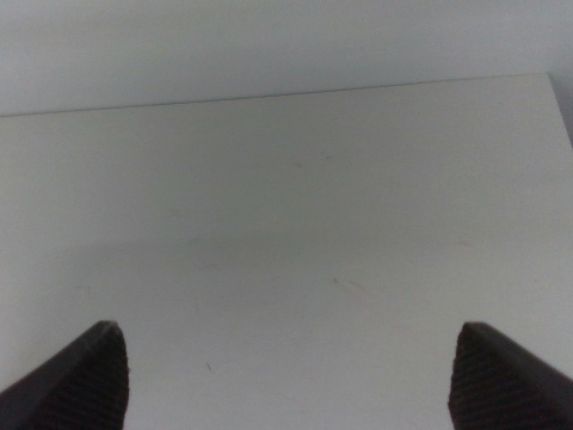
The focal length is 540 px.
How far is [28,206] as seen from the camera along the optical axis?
53.9 cm

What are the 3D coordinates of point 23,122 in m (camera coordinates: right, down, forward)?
(-0.299, -0.105, 0.599)

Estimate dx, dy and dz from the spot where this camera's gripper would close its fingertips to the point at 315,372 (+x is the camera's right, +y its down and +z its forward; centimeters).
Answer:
(2.3, 9.3, 31.6)

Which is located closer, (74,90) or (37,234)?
(37,234)

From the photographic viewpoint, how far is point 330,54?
0.54 m

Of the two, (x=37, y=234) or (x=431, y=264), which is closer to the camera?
(x=431, y=264)

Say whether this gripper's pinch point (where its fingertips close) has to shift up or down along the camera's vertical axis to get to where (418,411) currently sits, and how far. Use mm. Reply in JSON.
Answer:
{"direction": "down", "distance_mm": 116}

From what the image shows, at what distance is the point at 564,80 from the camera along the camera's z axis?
1.891ft

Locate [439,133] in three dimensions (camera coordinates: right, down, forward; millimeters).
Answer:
(150, -80, 540)

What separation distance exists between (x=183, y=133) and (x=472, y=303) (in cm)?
32.7

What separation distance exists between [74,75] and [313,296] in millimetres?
340

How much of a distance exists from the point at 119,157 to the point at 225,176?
0.390ft

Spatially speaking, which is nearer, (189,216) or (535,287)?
(535,287)

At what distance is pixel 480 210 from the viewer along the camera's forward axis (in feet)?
1.62

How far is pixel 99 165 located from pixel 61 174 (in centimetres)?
4.1

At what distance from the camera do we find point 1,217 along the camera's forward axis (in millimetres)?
534

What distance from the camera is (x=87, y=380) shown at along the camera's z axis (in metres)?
0.10

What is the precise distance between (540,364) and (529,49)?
51.7cm

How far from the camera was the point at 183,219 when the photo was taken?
1.690 ft

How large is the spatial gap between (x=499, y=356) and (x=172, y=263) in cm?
41.9

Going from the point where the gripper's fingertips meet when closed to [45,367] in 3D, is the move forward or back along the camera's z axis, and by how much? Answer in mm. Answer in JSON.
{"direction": "back", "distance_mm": 27}

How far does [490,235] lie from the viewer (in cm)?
48.1

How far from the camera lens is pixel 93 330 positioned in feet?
0.36

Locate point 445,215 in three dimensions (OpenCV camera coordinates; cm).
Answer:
(14.2, 0.1, 49.5)

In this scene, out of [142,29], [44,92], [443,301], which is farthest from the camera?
[44,92]

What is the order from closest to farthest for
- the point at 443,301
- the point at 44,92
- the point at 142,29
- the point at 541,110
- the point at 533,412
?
the point at 533,412 < the point at 443,301 < the point at 142,29 < the point at 541,110 < the point at 44,92

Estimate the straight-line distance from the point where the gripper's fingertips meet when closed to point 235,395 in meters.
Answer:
0.33
